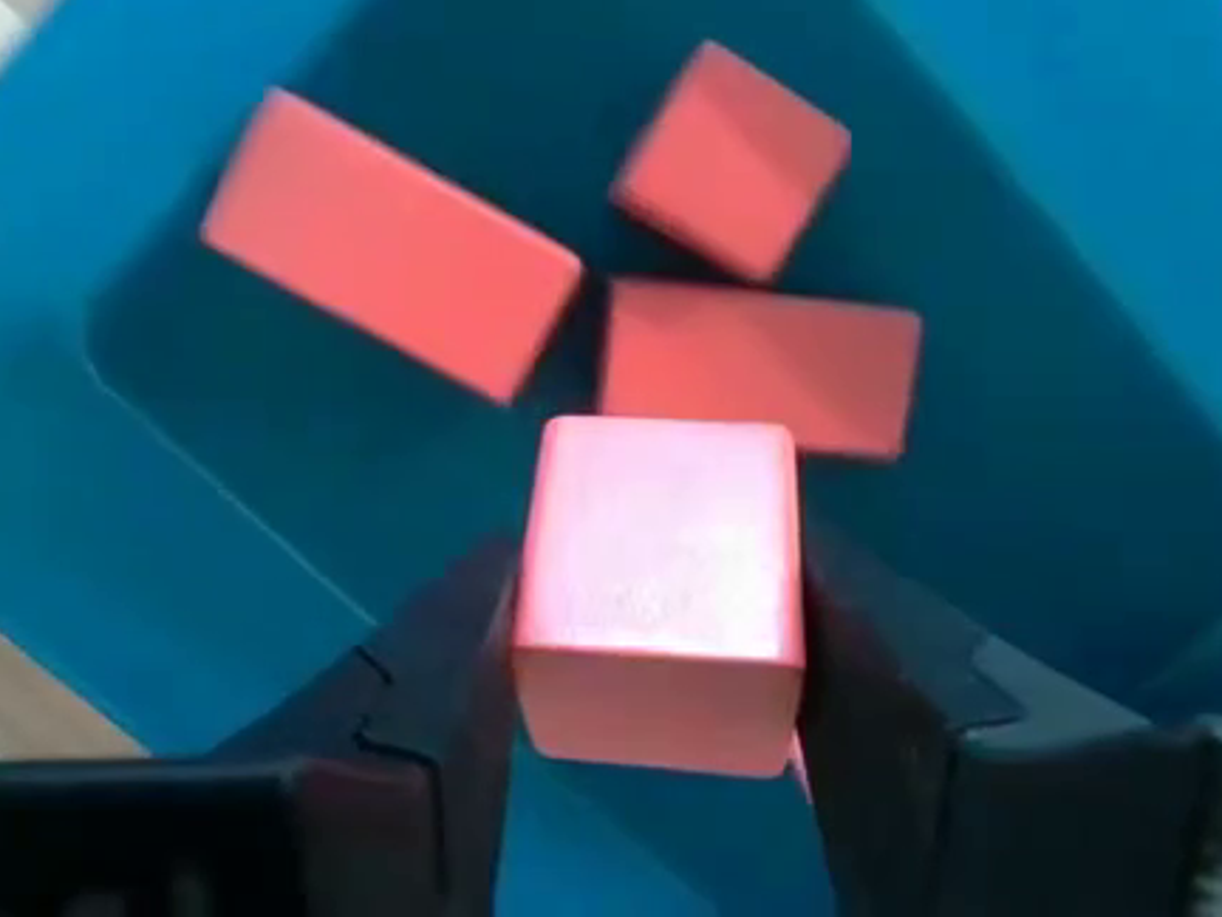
Query: Looking at the red block @ (x=739, y=157), how wide is it?
Result: 1.2 inches
Query: will need to grip the cube @ (x=657, y=601), how wide is it
Result: 1.1 inches
Query: Depth reading at the cube @ (x=657, y=601)?
Result: 3.5 inches
Query: What's the straight distance from the teal bin @ (x=173, y=474) over to the cube @ (x=657, y=601)?
Result: 5.6 inches
